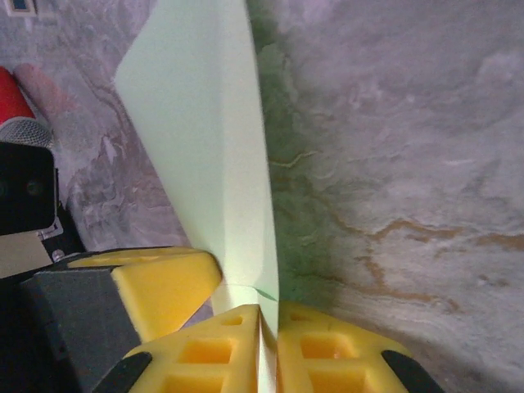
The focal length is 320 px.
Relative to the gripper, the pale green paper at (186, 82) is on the left.
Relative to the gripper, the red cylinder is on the left.
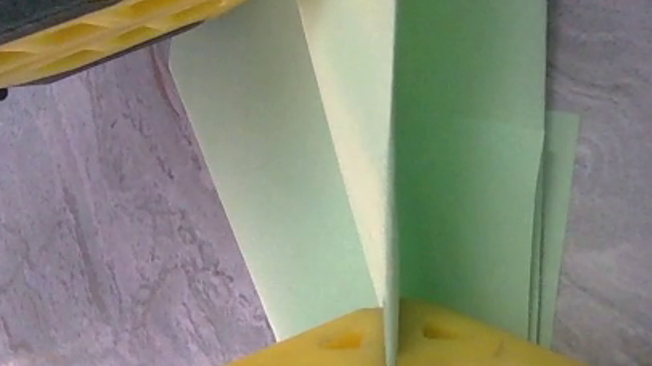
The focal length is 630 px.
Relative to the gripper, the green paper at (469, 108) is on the right.
